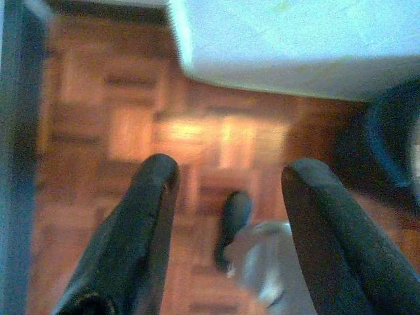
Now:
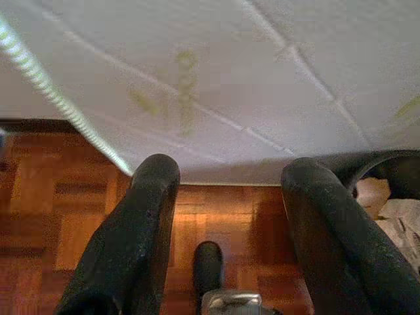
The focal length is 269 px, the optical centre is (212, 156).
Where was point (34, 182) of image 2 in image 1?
[83, 70]
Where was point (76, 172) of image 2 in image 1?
[126, 63]
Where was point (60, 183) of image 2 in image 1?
[111, 73]
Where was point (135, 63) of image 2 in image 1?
out of view
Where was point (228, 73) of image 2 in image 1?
out of view
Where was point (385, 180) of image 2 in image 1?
out of view
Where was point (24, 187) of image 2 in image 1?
[73, 74]
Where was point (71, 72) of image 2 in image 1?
out of view
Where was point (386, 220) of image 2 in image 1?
out of view
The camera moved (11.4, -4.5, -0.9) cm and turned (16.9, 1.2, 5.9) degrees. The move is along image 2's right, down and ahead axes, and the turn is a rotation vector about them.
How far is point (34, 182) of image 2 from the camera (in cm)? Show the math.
Same point in image 1: (83, 70)
Lens distortion: small
Without the rotation = (83, 70) rotated by (-16.9, -1.2, -5.9) degrees = (78, 165)
Disparity in x = 78 − 34 = 44 px
Pixels from centre = 78 − 212 = -134 px
Depth = (focal length × move right − pixels from centre × move ahead) ÷ disparity = (269 × 11.4 − (-134) × (-0.9)) ÷ 44 = (3066.6 − 120.6) ÷ 44 = 2946 ÷ 44 = 67.0 cm
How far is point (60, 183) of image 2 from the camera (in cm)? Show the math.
Same point in image 1: (111, 73)
Lens distortion: small
Without the rotation = (111, 73) rotated by (-16.9, -1.2, -5.9) degrees = (105, 165)
Disparity in x = 105 − 60 = 45 px
Pixels from centre = 105 − 212 = -107 px
Depth = (focal length × move right − pixels from centre × move ahead) ÷ disparity = (269 × 11.4 − (-107) × (-0.9)) ÷ 45 = (3066.6 − 96.3) ÷ 45 = 2970.3 ÷ 45 = 66.0 cm
